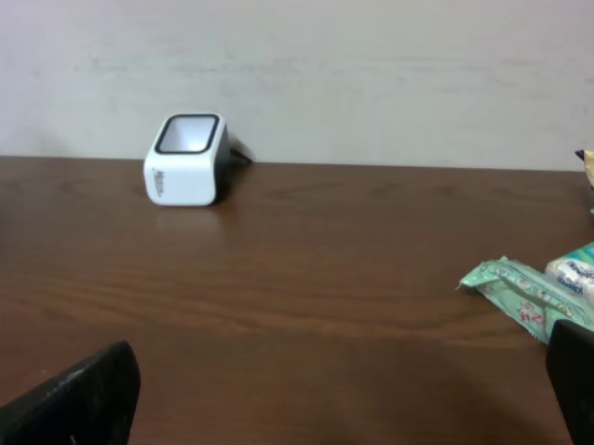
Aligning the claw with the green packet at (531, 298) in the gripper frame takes 5.9 inches right and 4.2 inches down.
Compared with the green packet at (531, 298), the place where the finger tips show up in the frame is lower.
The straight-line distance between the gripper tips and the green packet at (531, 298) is 10.1 inches.
